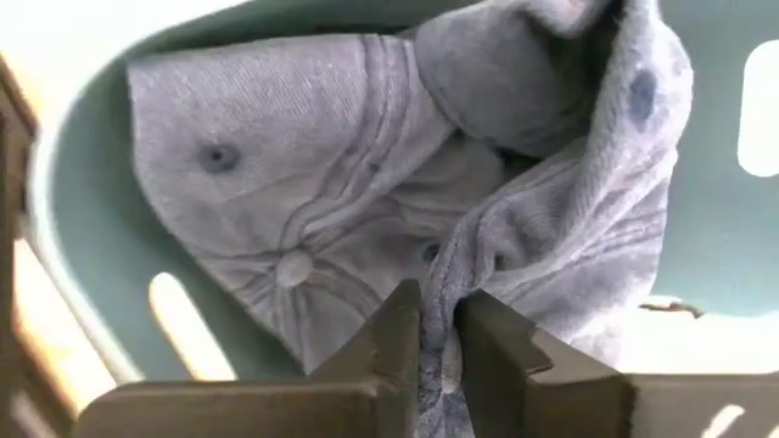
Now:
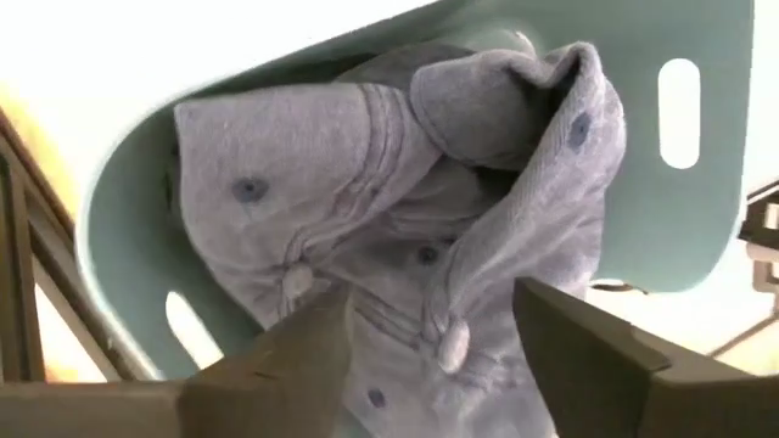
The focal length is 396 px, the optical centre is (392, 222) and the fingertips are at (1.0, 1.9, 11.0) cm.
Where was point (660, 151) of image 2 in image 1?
[739, 156]
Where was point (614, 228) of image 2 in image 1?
[674, 243]
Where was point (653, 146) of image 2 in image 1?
[729, 150]
